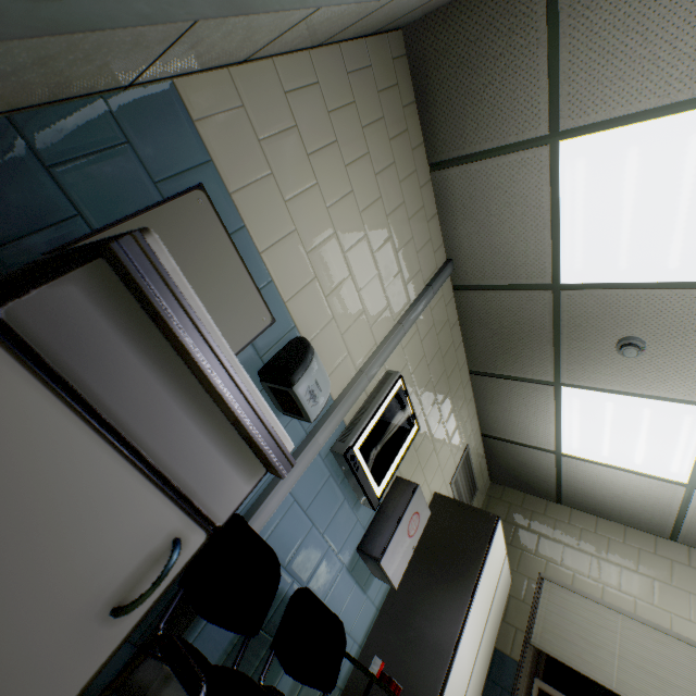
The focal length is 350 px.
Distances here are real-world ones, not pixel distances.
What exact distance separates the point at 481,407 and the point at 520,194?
2.29 m

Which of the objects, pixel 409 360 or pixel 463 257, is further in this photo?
pixel 463 257

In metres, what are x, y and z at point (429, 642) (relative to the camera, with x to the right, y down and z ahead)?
(0.54, 1.97, 2.33)

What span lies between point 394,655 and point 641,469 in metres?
2.71

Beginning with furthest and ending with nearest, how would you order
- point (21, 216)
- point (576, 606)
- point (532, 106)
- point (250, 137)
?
point (576, 606) → point (532, 106) → point (250, 137) → point (21, 216)

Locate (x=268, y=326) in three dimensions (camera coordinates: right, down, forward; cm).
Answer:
(-35, -9, 154)

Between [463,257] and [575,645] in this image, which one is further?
[575,645]

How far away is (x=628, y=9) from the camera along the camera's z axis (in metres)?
1.61

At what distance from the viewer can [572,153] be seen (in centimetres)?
205

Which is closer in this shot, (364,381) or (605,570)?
(364,381)

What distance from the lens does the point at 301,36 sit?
132 centimetres

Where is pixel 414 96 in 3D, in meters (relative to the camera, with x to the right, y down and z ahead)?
(0.44, -1.67, 2.30)

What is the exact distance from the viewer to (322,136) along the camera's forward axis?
1701mm

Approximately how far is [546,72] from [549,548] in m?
4.37

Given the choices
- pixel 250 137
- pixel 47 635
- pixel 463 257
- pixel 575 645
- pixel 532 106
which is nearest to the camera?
pixel 47 635

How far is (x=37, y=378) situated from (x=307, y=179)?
1439mm

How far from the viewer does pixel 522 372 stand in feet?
10.6

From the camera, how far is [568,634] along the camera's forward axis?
3.23 metres

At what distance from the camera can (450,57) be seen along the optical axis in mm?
2072

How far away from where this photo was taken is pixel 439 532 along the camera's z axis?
2.86 m

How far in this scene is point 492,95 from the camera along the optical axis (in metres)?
2.08

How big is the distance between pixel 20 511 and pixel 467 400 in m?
3.62

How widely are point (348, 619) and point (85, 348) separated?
100 inches
